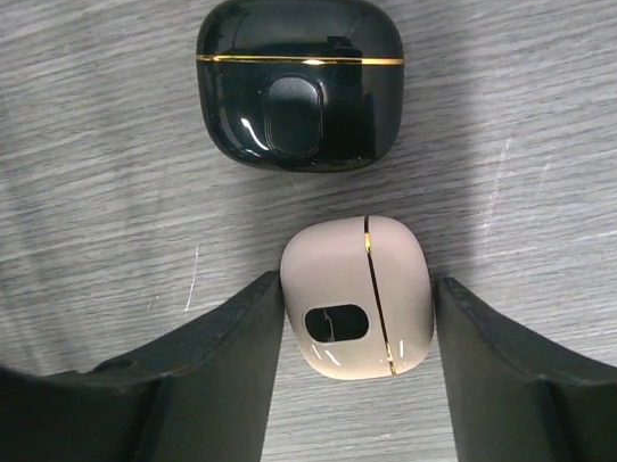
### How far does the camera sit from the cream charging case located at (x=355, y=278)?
0.130m

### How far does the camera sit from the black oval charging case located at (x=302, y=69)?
0.106m

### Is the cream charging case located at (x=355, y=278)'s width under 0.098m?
Yes

